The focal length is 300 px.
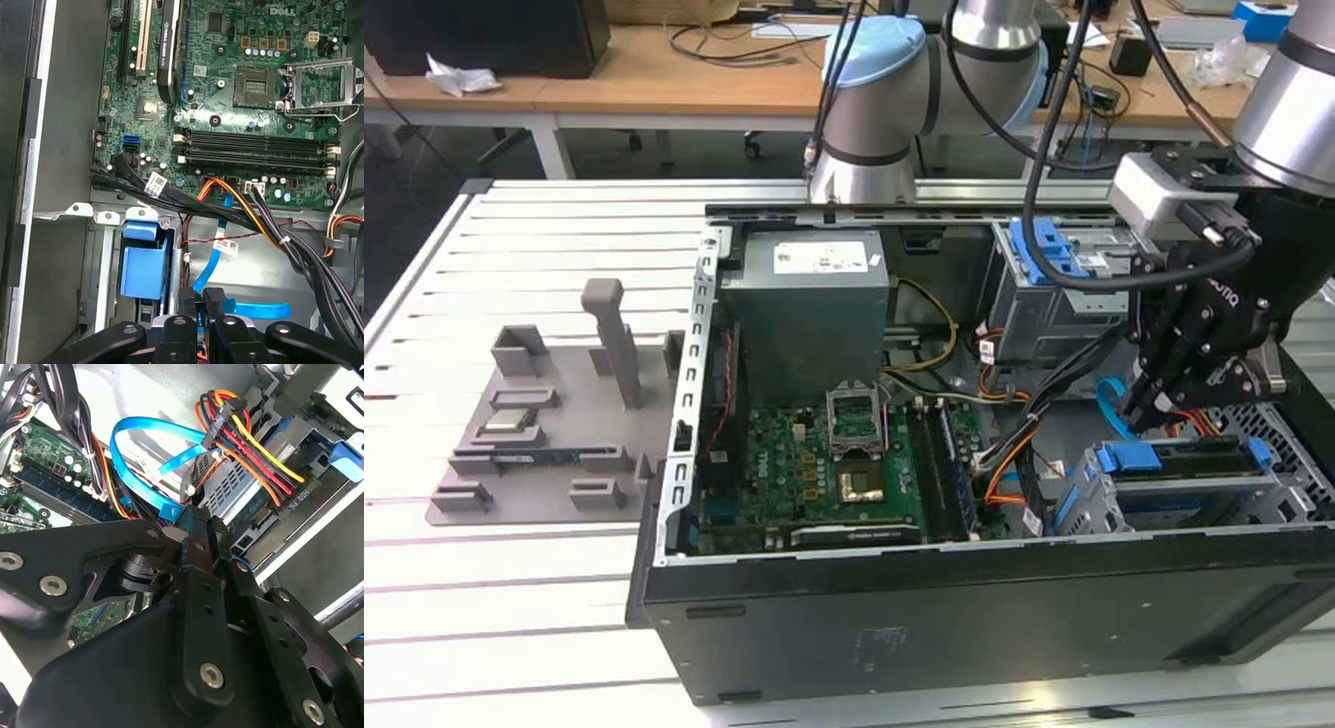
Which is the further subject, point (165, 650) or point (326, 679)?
point (326, 679)

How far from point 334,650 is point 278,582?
16.3cm

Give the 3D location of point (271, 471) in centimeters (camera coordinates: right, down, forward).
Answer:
(4.1, -3.5, 14.0)

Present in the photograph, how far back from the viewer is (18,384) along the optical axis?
0.590ft

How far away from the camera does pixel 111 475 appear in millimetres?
234

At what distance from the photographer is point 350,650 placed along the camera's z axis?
1.335 ft

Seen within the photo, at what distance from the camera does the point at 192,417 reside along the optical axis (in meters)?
0.274

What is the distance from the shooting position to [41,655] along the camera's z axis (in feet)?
0.214

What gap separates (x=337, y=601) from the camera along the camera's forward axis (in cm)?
17.1

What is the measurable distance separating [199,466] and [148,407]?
0.082 m

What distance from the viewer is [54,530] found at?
89mm

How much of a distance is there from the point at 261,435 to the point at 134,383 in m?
0.140

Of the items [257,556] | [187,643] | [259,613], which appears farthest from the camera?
[257,556]

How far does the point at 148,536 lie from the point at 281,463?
0.073 metres

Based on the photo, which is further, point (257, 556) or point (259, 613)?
point (257, 556)

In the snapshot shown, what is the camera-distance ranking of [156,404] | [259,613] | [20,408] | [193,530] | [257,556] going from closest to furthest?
[259,613], [193,530], [257,556], [20,408], [156,404]

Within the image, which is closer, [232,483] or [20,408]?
[232,483]

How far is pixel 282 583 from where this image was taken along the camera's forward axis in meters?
0.255

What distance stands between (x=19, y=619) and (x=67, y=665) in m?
0.017

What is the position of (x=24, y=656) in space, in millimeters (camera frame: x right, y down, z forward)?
(-33, 23, 63)

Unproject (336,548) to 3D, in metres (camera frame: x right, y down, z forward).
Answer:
(0.112, 0.002, 0.218)

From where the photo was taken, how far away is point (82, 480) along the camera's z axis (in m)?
0.283

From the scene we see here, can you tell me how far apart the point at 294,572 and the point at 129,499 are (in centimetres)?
14.7
